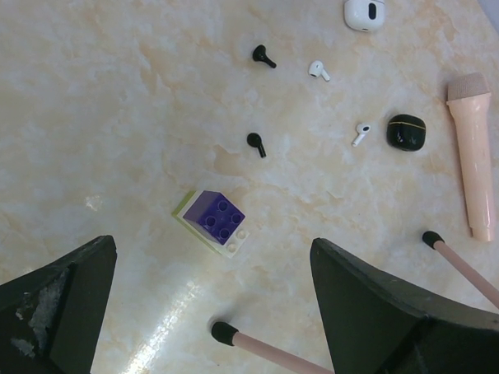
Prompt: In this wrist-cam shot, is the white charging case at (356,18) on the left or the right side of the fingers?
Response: right

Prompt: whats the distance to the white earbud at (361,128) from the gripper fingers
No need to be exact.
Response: 0.36 meters

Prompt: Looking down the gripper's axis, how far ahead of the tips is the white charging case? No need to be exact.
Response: 0.35 meters

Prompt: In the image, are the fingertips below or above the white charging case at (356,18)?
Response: below

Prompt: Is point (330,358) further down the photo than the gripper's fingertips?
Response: yes

